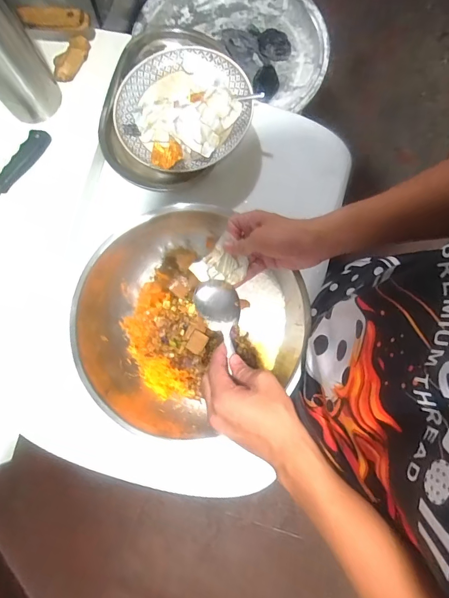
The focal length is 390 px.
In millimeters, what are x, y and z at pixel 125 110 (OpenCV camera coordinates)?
(-163, -310, 620)

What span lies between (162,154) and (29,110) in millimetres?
209

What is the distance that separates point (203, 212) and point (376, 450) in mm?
359

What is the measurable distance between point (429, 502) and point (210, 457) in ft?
1.285

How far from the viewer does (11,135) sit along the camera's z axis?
594mm

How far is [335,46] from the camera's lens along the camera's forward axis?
56.41 inches

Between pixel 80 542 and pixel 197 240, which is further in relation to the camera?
pixel 80 542

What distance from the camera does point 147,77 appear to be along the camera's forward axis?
2.064 ft

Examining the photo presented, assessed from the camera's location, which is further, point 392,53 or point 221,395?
point 392,53

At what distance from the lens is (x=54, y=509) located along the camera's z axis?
1.212m

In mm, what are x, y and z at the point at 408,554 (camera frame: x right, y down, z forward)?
(147, 204, 323)

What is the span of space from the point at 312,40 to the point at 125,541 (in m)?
1.463

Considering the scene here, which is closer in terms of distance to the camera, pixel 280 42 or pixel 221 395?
pixel 221 395

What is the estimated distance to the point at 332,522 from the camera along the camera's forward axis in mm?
349

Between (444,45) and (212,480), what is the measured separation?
1.829m

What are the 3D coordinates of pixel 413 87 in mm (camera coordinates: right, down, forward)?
(727, -818, 1460)

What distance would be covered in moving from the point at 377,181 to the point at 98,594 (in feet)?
5.381

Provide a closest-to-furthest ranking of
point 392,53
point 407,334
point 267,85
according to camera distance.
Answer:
point 407,334 < point 267,85 < point 392,53

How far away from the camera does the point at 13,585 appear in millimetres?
1114

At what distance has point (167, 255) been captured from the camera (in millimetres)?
589

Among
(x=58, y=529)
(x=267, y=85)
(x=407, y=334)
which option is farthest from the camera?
(x=58, y=529)

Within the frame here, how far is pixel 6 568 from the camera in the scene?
3.701 feet

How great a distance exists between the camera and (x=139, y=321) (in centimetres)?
58.8
